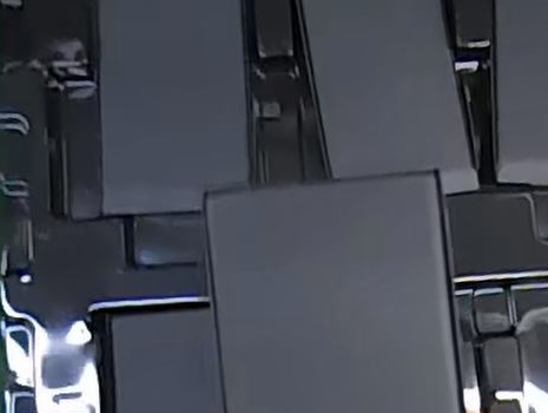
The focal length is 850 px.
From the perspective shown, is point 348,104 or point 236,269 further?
point 348,104

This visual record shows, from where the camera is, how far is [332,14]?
10.03 inches

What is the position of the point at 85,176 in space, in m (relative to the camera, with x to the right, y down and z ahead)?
(-0.054, -0.008, 0.251)

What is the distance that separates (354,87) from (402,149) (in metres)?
0.023

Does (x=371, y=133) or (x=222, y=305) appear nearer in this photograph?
(x=222, y=305)

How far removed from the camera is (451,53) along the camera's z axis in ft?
0.831

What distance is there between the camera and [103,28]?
0.259 meters

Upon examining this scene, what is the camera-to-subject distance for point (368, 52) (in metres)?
0.254

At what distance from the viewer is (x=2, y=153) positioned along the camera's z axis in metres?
0.251

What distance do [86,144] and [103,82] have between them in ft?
0.063

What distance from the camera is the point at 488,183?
0.808 ft

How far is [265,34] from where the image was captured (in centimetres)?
25.4

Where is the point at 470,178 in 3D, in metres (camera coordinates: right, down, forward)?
(0.058, -0.008, 0.247)

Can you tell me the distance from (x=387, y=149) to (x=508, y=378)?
7.6cm

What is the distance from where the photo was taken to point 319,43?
25.4cm

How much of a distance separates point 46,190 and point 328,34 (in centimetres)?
9.3

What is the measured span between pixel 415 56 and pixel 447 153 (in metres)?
0.031

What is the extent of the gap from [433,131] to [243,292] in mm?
115

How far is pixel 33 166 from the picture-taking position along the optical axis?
9.85 inches

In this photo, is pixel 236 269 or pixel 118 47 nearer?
pixel 236 269

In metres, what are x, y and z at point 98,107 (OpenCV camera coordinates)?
(-0.051, -0.028, 0.256)
